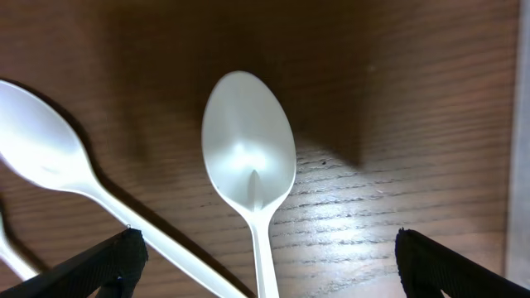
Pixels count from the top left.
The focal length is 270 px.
Question: In gripper-forward terms, how far away is the white spoon seen at 22,271 from the tips? Measure in millimetres.
Answer: Only counting the approach direction, the white spoon seen at 22,271 is forward of the fingertip plane by 28 mm.

Question: Report the horizontal and vertical correction that brings the gripper in line with the white spoon seen at 22,271. Measure in millimetres.
Answer: Aligning the claw with the white spoon seen at 22,271 in the end effector's frame takes 130 mm to the left and 50 mm down.

